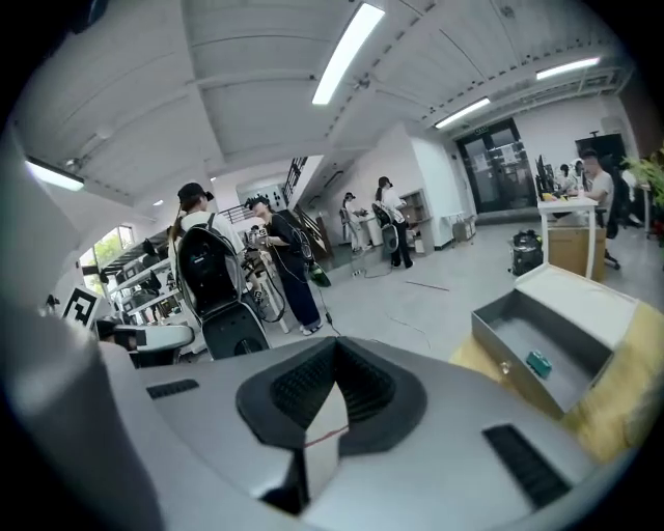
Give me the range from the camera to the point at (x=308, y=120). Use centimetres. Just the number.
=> 204.4
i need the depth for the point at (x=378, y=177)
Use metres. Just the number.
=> 3.490
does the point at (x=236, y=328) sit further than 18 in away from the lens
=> yes
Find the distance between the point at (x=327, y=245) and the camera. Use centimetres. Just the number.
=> 488.8
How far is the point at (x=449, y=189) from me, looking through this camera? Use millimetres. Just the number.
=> 2941
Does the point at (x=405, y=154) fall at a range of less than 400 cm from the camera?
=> yes
